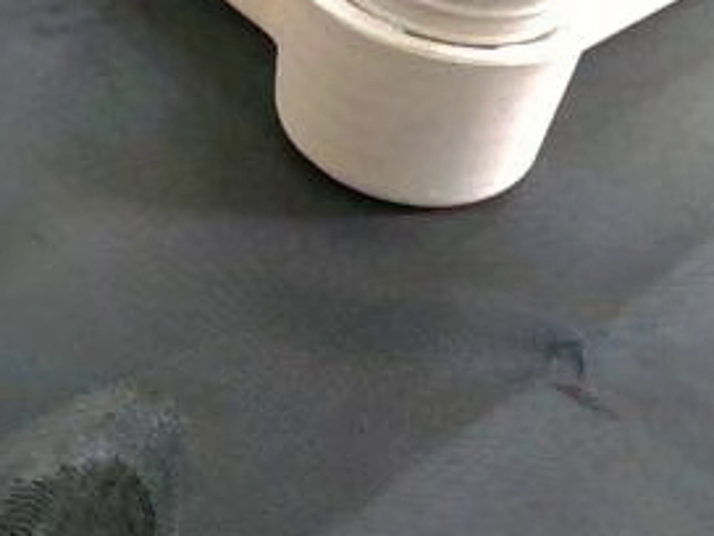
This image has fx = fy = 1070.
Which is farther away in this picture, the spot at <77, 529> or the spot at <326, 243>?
the spot at <326, 243>
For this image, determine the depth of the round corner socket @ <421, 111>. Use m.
~0.194 m
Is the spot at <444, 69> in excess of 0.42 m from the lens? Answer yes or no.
no
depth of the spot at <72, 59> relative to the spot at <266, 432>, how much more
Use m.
~0.050 m
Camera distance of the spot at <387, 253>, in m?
~0.211 m
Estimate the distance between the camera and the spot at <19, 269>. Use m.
~0.194 m
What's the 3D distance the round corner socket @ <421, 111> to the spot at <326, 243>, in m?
~0.033 m
